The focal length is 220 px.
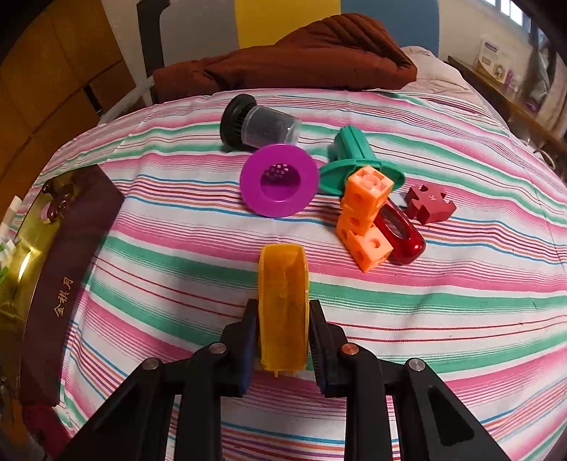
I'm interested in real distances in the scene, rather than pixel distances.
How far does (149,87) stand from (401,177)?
0.987 m

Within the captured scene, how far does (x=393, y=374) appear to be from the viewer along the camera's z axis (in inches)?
2.37

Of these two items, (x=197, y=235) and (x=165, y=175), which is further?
(x=165, y=175)

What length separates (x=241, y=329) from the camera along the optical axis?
8.1 centimetres

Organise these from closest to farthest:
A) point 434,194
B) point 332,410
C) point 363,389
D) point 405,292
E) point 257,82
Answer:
point 363,389, point 332,410, point 405,292, point 434,194, point 257,82

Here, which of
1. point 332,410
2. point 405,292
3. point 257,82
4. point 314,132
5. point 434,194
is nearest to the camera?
point 332,410

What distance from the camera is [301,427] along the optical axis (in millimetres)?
88

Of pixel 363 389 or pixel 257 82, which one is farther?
pixel 257 82

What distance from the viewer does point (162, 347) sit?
11.8 cm

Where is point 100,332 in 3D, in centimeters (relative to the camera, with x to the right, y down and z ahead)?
(-15.0, 7.9, 12.1)

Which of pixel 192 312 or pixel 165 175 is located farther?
pixel 165 175

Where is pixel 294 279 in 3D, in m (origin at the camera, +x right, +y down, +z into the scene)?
(0.005, 0.023, 0.103)

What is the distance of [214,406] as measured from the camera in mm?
44

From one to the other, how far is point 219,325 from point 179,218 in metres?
0.098

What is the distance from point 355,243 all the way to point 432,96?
37.5 centimetres

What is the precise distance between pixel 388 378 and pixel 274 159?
0.451 feet

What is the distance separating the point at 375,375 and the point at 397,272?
0.099 meters

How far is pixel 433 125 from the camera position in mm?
231

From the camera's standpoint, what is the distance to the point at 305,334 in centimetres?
9.1

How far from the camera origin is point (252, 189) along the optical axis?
0.155m

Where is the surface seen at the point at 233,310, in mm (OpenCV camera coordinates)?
(-32, 50, 132)

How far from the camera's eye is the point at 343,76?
0.841 ft

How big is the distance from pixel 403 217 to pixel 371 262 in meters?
0.041
